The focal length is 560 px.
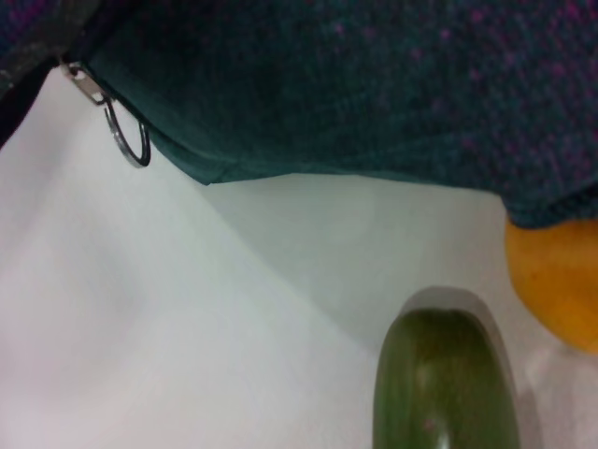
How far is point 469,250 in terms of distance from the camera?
0.23m

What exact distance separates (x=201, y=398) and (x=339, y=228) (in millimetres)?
89

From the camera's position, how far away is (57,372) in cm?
24.0

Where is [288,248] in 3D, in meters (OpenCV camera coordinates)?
(-0.007, 0.009, 0.234)

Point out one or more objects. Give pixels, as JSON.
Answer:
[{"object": "ring", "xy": [124, 144]}, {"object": "cucumber", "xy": [444, 383]}]

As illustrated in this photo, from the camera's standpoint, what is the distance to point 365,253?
23.0cm

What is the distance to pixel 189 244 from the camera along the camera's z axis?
0.24 meters

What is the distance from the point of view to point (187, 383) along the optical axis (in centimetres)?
23.3

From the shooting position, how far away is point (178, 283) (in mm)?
238

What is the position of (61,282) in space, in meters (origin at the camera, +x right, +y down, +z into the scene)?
(-0.105, 0.024, 0.245)

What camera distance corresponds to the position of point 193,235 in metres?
0.24

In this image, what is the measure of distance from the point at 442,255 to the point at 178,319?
0.11 meters

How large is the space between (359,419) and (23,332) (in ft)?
0.48

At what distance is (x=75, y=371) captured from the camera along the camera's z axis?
0.786 feet

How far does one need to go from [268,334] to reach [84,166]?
0.360ft
